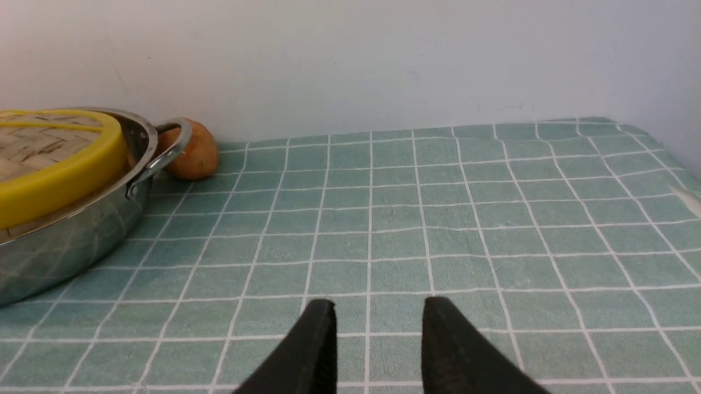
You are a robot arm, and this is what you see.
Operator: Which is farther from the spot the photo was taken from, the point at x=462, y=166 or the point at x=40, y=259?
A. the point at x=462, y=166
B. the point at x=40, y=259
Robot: A
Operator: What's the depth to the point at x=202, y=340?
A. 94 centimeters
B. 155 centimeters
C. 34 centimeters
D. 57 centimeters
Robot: C
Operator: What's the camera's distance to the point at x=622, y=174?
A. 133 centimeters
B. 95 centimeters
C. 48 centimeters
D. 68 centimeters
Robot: C
